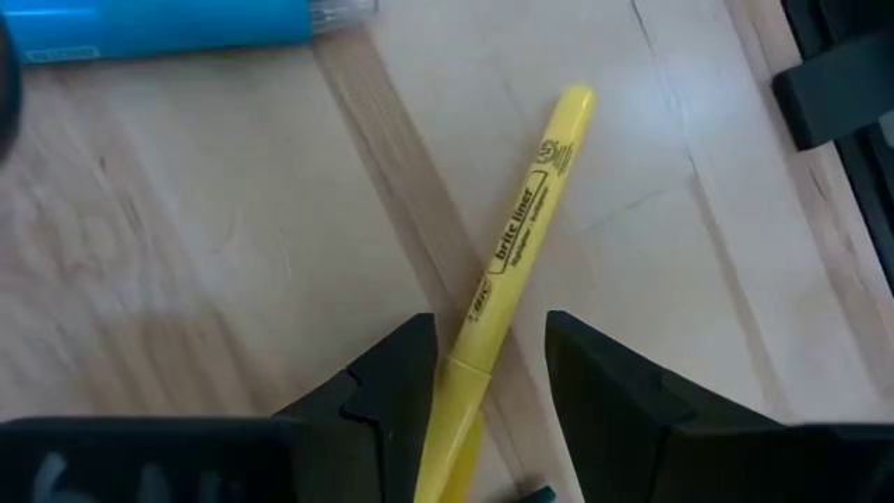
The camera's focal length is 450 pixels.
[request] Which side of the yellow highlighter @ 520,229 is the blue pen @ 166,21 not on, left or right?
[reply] right
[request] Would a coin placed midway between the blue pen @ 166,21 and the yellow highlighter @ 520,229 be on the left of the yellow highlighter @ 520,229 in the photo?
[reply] yes
